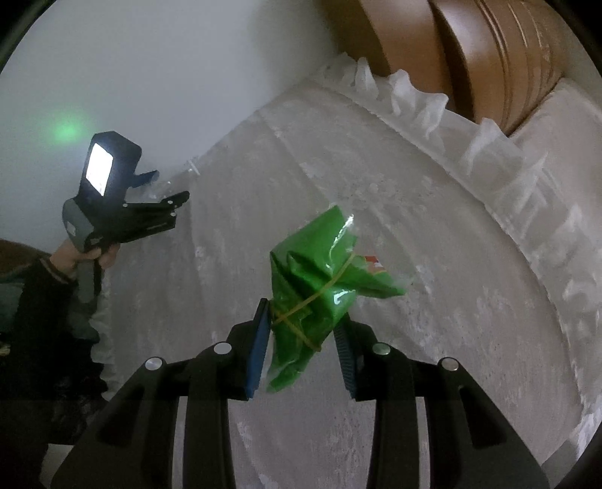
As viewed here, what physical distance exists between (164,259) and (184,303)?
92 mm

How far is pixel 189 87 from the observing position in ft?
0.823

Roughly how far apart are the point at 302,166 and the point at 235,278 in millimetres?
142

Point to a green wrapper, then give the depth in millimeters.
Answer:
[316, 297], 95 millimeters

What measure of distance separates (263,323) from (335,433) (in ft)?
0.431

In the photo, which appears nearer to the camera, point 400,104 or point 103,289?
point 400,104

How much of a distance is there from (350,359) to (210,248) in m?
0.232

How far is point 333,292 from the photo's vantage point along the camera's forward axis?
96 millimetres

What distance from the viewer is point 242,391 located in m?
0.061

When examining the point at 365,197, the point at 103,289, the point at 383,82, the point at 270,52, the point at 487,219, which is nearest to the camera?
the point at 487,219

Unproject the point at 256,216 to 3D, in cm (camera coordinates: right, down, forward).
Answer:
(-4.8, -3.5, 25.1)

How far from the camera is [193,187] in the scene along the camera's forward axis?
32.7cm

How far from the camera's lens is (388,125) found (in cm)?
21.8

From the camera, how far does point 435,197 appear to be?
173 millimetres

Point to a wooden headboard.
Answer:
[470,56]

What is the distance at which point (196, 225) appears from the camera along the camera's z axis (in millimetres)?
292

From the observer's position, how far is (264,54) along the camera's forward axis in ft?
0.837

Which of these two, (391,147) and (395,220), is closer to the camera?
(395,220)

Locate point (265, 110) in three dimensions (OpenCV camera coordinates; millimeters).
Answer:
(-56, -221, 323)
